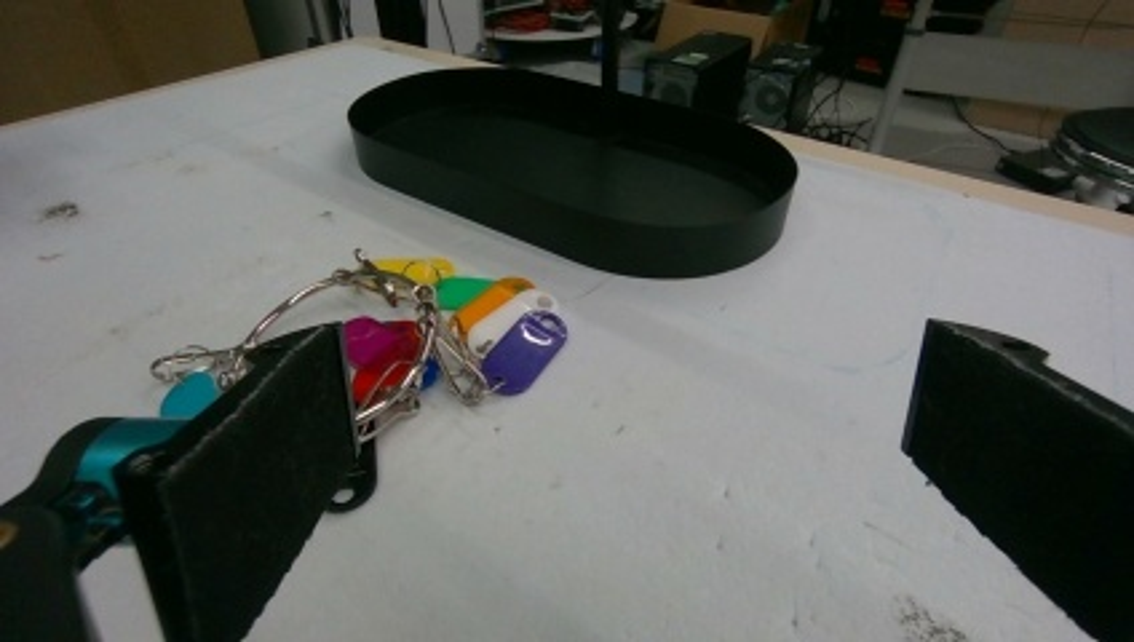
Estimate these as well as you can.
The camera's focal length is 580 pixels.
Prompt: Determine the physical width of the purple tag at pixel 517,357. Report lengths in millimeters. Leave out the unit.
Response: 21

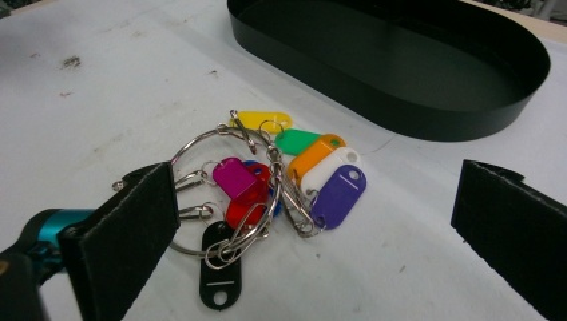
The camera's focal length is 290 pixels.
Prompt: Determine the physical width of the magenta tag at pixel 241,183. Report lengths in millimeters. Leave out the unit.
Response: 18

